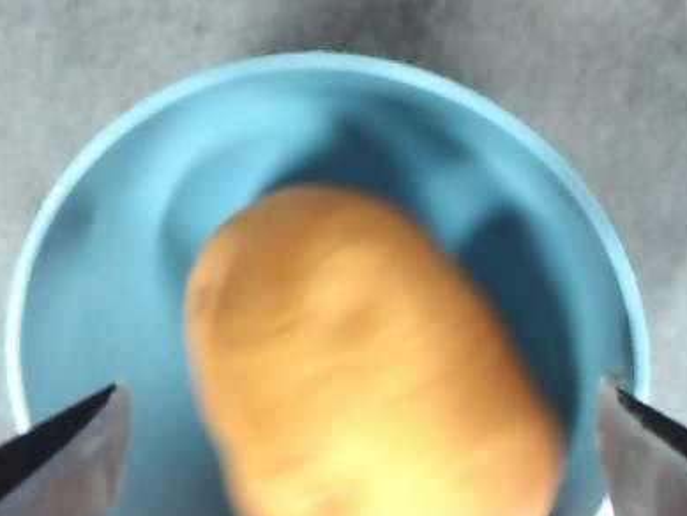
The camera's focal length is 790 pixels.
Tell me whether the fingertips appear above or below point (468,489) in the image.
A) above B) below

A) above

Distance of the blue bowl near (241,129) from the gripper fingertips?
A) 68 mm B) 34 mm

A) 68 mm

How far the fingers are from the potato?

21 mm

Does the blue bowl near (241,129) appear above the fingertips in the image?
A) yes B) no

A) yes

